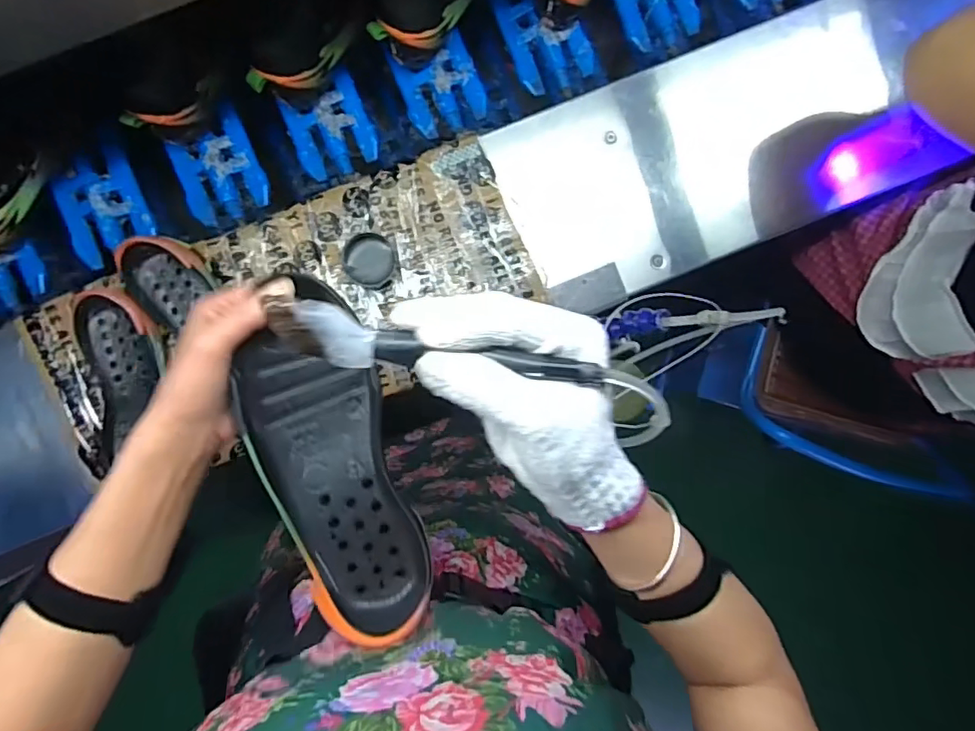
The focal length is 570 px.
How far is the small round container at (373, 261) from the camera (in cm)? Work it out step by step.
Edge pixels: (370, 232), (370, 289)
True size across the line of sight ≈ 6.5 cm
Size in pixels = 289 − 232 = 57 px
Depth = focal length × true size ÷ size in pixels = 570 × 6.5 ÷ 57 = 65.0 cm
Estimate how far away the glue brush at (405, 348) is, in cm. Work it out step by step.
Edge pixels: (264, 308), (670, 422)
True size across the line of sight ≈ 20.9 cm
Size in pixels = √((670 − 264)² + (422 − 308)²) = 422 px
Depth = focal length × true size ÷ size in pixels = 570 × 20.9 ÷ 422 = 28.2 cm
